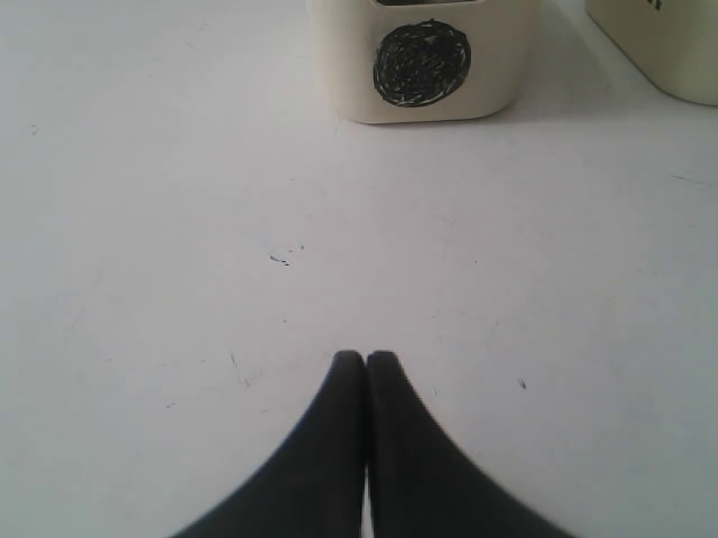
farther from camera (the spot at (177, 314) vs the spot at (421, 506)):
The spot at (177, 314)
the spot at (328, 290) z distance from camera:
304 millimetres
deeper object, the spot at (209, 63) vs the spot at (112, 121):
The spot at (209, 63)
3D dist the spot at (421, 506) to the spot at (479, 73):
373 millimetres
